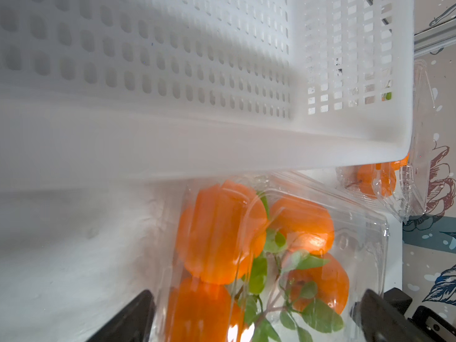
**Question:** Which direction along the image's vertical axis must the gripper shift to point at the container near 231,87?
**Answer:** up

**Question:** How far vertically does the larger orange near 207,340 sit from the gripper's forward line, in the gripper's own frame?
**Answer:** down 0.040 metres

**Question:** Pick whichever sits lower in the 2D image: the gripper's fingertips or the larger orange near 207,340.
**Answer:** the larger orange near 207,340

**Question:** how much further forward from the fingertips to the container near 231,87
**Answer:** 0.138 metres

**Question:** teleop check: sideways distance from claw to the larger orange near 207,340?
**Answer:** left 0.028 metres

